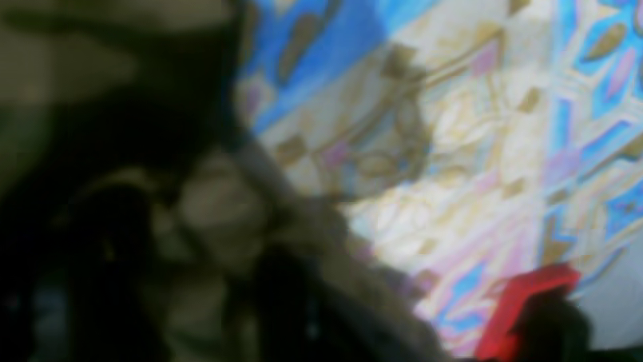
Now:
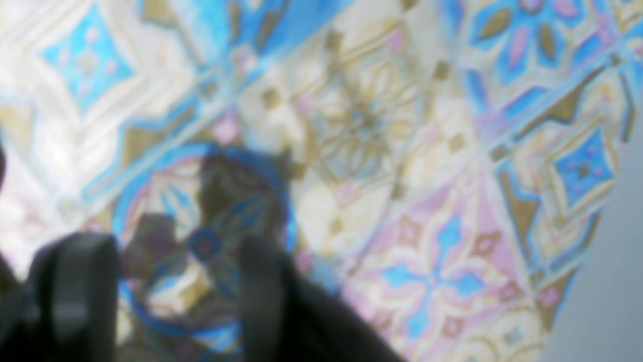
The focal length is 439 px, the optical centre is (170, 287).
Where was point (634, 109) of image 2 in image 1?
out of view
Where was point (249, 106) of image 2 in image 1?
out of view
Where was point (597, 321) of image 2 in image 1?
out of view
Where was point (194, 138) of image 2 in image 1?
out of view
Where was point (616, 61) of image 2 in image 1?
out of view
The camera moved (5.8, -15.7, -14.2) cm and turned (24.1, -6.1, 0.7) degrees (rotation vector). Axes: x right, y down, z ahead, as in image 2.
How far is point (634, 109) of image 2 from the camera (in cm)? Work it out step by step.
Match in image 1: out of view, so can't triangulate
Depth ≈ 21.9 cm
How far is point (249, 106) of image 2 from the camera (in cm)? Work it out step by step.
Match in image 1: out of view, so can't triangulate
Depth ≈ 19.0 cm
